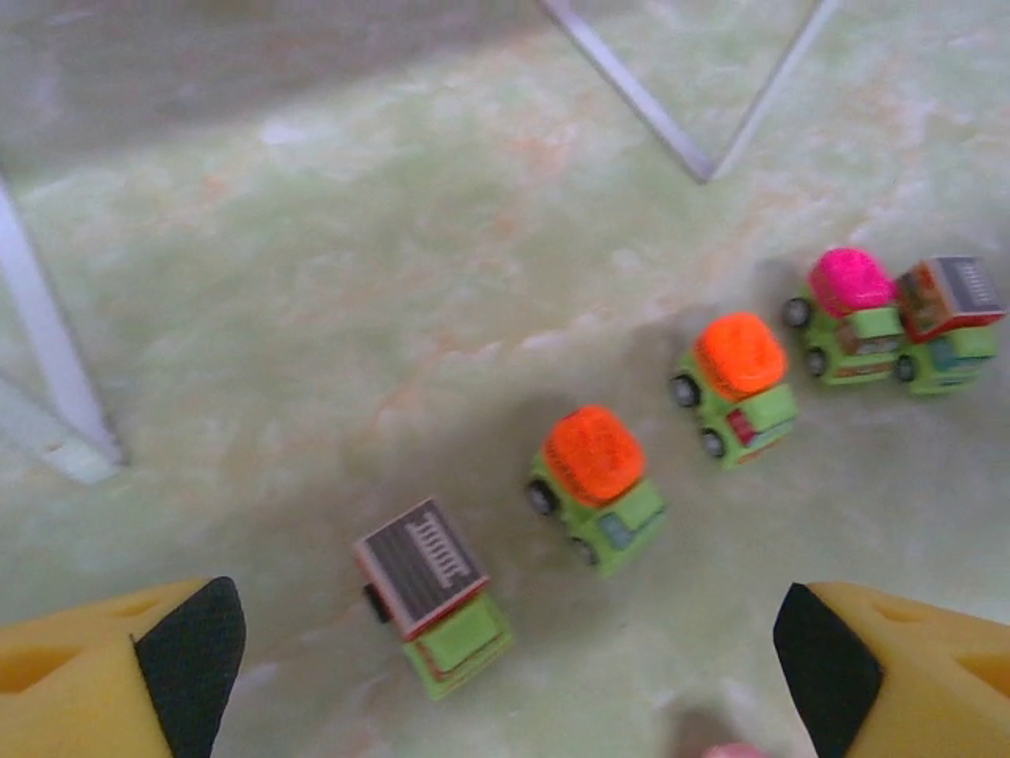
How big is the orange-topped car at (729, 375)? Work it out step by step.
Real span ~ 4.7 cm
Edge pixels: (703, 334), (773, 443)
Span in pixels = sqrt((773 - 703)**2 + (443 - 334)**2) = 130 px
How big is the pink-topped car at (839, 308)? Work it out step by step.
Real span ~ 5.5 cm
Edge pixels: (830, 249), (852, 383)
Span in pixels = sqrt((852 - 830)**2 + (383 - 249)**2) = 136 px
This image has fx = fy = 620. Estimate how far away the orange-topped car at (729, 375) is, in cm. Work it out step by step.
Depth = focal length * real span / span in pixels = 620 * 4.7 / 130 = 22.4 cm
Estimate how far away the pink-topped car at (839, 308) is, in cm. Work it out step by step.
Depth = focal length * real span / span in pixels = 620 * 5.5 / 136 = 25.1 cm
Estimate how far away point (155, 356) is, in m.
0.220
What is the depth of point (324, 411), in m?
0.221
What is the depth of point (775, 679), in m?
0.206
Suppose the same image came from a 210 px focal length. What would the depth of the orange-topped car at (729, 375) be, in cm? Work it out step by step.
Depth = focal length * real span / span in pixels = 210 * 4.7 / 130 = 7.6 cm
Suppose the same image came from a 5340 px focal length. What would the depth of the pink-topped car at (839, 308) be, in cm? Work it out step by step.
Depth = focal length * real span / span in pixels = 5340 * 5.5 / 136 = 216.0 cm
